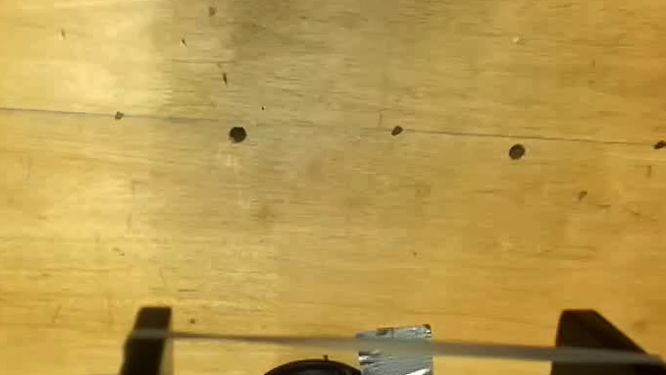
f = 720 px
what is distance of the spot at pixel (539, 291) to the camera
Measure in cm. Round it. Reply in plain English.
Estimated at 47 cm.
How far is the spot at pixel (486, 248) from me, looking through this camera, in cm? Round it. Reply in plain English.
Looks like 46 cm.
depth of the spot at pixel (362, 81)
Measure in cm. Round it. Reply in plain English.
That's 40 cm.
What's the spatial distance between the spot at pixel (341, 192) and the spot at pixel (541, 305), in cm? Round it. Reply in plain English.
Approximately 15 cm.
please estimate depth for the spot at pixel (276, 79)
Measure in cm. Round it. Reply in plain English.
Approximately 40 cm.
I want to know how far the spot at pixel (97, 7) is from the camera. Measure in cm. Round it. Reply in plain English.
Somewhere near 38 cm.
Checking: how far is the spot at pixel (541, 305) from my camera right now, in cm? Round it. Reply in plain English.
Its depth is about 48 cm.
What's the depth to the spot at pixel (341, 192), in cm? Round it. Reply in plain English.
The depth is 43 cm.
